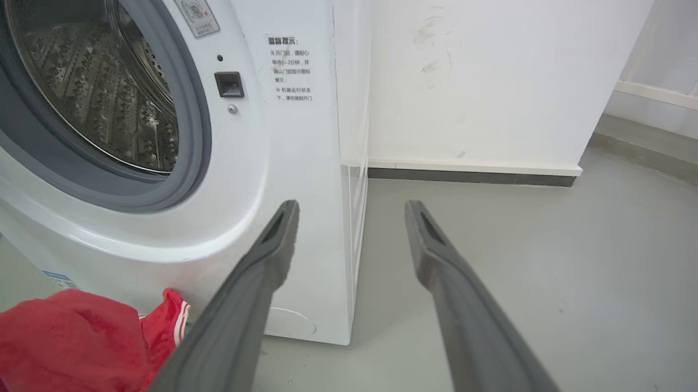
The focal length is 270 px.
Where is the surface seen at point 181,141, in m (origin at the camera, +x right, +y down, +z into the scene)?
(-0.175, -0.055, 0.284)

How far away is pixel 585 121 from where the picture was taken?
0.743 m

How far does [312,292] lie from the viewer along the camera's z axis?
39.4 cm

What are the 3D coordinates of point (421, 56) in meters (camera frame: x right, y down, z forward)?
(0.203, -0.369, 0.721)

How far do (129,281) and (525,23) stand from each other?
1.007 meters

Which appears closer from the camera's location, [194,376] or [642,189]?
[194,376]

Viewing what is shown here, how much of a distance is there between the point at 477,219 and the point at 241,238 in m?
0.683

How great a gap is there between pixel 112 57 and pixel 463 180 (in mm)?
1015

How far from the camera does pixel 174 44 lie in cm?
22.8

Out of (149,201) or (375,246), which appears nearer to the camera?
(149,201)

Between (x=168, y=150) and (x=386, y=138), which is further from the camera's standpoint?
(x=386, y=138)

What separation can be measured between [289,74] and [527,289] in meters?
0.675

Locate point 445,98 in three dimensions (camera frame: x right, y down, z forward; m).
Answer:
(0.285, -0.274, 0.774)

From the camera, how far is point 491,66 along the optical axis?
70.5 centimetres

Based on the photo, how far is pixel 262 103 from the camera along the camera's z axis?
0.229 m

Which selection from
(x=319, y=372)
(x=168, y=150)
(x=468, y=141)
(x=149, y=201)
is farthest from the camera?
(x=468, y=141)

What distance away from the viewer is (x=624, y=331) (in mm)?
508

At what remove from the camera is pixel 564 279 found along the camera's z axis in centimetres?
61.1

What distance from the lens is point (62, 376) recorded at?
0.718ft

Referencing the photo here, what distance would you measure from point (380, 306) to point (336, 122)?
1.561ft

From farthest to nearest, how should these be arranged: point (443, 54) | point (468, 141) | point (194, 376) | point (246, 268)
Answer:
point (468, 141) → point (443, 54) → point (246, 268) → point (194, 376)

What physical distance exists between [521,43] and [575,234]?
0.531 meters

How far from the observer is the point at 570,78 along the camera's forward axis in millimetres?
687
